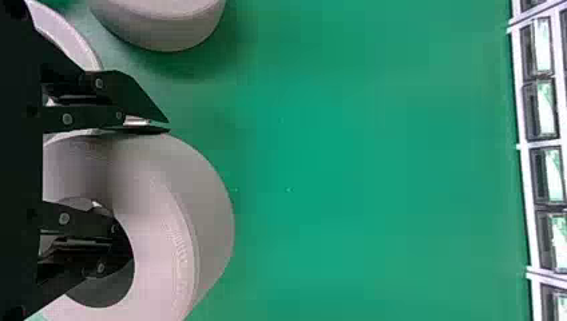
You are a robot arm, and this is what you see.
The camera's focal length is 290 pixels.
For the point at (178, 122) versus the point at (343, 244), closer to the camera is the point at (178, 122).
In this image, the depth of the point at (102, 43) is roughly 0.203m.
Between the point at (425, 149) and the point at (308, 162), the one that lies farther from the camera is the point at (425, 149).
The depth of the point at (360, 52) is 0.291m.
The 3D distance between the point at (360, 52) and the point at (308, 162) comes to 0.128m.
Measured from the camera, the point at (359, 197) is 0.278m away.
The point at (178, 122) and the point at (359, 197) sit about 0.175m from each other.
